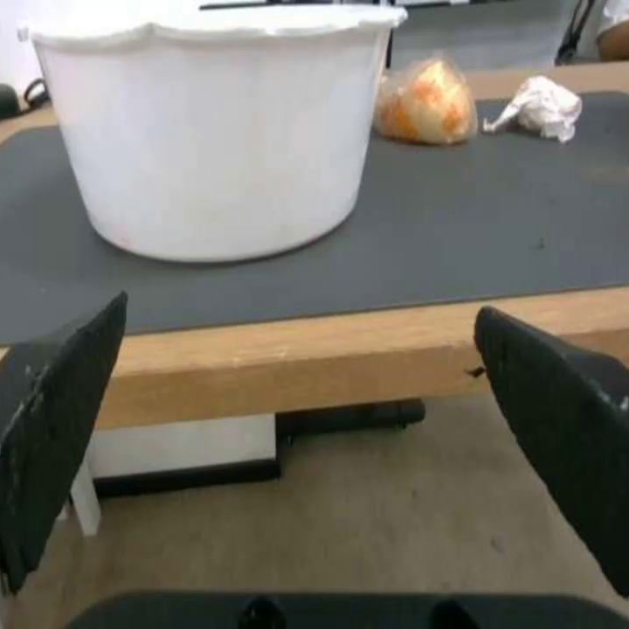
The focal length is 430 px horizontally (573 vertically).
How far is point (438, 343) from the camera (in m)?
0.187
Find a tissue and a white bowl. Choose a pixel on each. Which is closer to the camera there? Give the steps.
Tissue: pixel (544, 107), depth ≈ 41.3 cm
White bowl: pixel (215, 127), depth ≈ 20.5 cm
Compare the depths: 20.5 < 41.3
Answer: white bowl
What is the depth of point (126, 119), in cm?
20.7
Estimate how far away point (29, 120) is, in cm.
58.8
